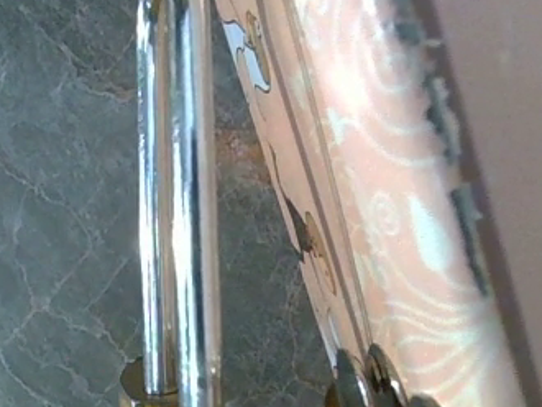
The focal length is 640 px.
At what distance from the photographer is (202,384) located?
0.075 metres

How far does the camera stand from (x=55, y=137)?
12.4 cm

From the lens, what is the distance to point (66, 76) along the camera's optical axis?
0.124 m

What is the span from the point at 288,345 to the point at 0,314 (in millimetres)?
59

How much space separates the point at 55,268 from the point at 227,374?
4.1cm

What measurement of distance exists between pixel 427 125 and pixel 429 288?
1.2 centimetres

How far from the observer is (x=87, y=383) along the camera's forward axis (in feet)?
0.412

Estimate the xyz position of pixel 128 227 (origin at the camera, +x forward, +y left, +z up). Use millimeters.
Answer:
(127, 29, -5)

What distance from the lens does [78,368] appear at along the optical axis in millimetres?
125

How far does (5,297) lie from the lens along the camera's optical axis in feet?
0.404

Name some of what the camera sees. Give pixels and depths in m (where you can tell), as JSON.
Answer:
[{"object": "pink tin", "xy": [498, 104]}, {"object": "silvery shackle", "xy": [179, 153], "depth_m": 0.076}]

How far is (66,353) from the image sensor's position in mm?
125

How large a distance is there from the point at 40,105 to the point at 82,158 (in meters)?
0.013

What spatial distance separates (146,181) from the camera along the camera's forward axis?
7.8 centimetres

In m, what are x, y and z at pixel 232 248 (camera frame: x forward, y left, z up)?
(0.130, 0.008, -0.009)
